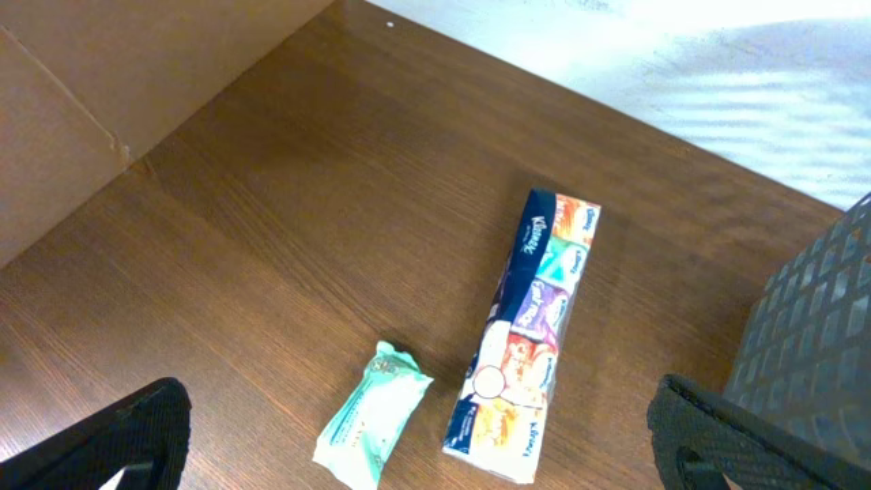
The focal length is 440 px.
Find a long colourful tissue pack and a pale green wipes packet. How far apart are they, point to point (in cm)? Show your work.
Long colourful tissue pack: at (506, 395), depth ≈ 35.9 cm
Pale green wipes packet: at (358, 437), depth ≈ 37.1 cm
Offset across the image ≈ 12.9 cm
Depth offset = 37.1 - 35.9 = 1.2 cm
Straight-line distance = √(offset across the image² + depth offset²) = √(12.9² + 1.2²) = 13.0 cm
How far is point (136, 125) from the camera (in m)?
0.540
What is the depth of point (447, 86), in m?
0.610
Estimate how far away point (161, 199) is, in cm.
53.2
